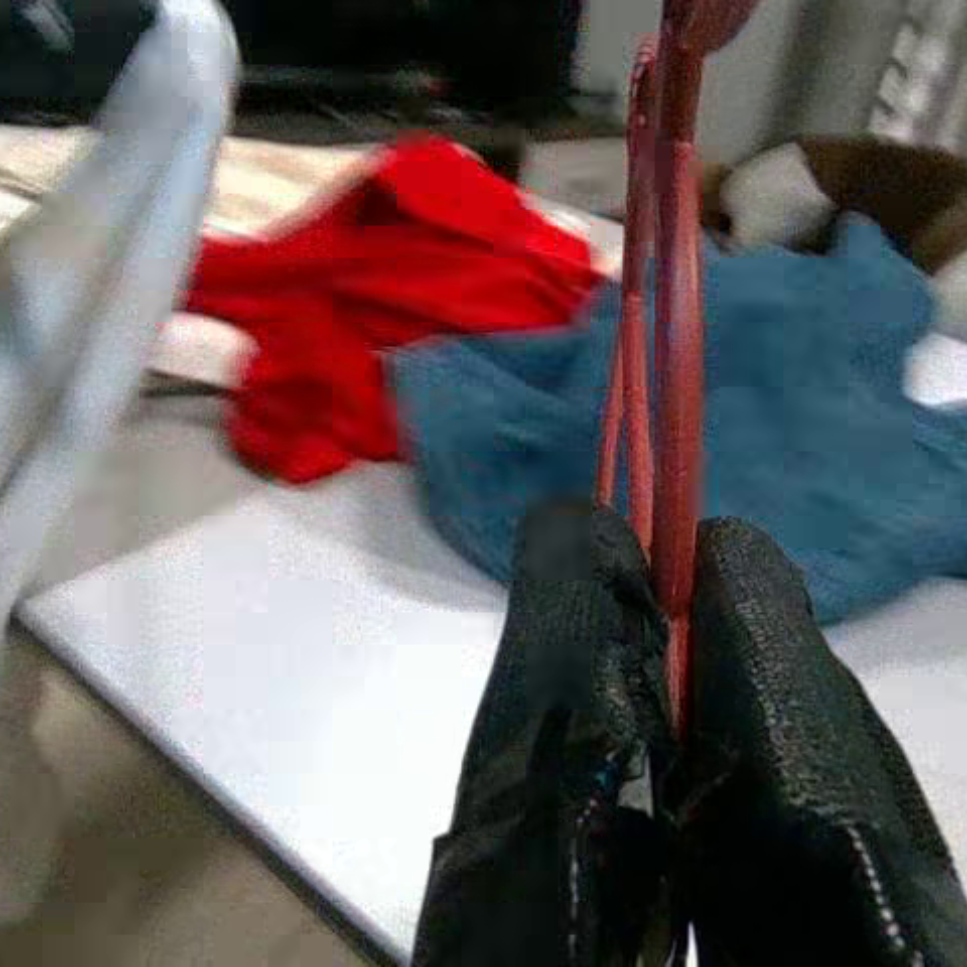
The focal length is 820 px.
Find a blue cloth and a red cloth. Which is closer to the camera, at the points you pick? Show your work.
Blue cloth: pixel (887, 492), depth ~ 35.0 cm
Red cloth: pixel (426, 246), depth ~ 39.8 cm
Depths: 35.0 < 39.8
Closer to the camera: blue cloth
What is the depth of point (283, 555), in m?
0.305
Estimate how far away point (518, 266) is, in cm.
41.0
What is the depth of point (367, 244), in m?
0.391
